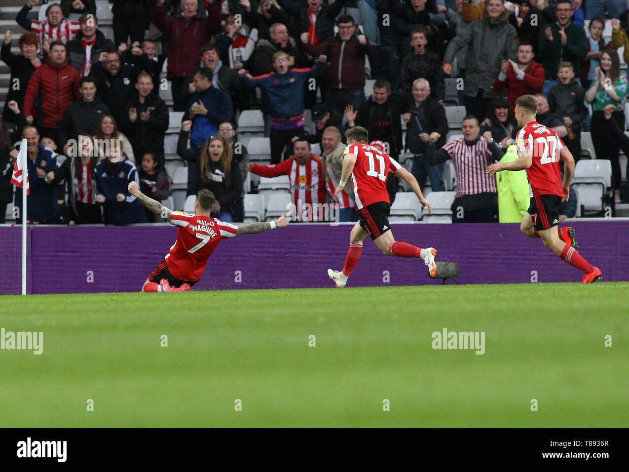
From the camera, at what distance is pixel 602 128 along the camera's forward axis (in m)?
13.5

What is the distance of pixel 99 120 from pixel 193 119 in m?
1.44

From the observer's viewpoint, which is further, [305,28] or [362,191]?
[305,28]

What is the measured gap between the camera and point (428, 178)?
1379cm

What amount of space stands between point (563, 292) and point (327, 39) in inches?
311

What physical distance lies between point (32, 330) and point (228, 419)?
1836 mm

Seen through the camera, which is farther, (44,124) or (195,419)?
(44,124)

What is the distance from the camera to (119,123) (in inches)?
554

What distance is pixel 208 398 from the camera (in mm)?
5565

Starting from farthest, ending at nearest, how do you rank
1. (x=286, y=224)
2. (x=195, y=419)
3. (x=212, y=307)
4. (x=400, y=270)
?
1. (x=400, y=270)
2. (x=286, y=224)
3. (x=212, y=307)
4. (x=195, y=419)

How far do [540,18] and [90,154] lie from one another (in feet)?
24.4

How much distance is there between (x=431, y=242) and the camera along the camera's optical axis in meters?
13.2

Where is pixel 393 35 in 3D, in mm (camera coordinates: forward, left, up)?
(14745, -1311, 3323)

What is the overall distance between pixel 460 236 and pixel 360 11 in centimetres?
438

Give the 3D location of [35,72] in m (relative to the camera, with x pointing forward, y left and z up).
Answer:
(14.61, 4.60, 2.69)

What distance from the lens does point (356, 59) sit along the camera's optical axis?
13.9 m

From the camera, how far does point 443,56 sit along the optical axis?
14910mm

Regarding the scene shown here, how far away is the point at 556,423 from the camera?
17.0 feet

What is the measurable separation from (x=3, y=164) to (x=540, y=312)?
1007cm

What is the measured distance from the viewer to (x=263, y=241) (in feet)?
44.4

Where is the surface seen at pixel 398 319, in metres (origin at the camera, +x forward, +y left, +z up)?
(6.29, -0.59, -0.59)

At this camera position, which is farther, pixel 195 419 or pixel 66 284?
pixel 66 284

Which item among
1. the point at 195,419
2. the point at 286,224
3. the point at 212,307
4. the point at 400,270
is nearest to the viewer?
the point at 195,419
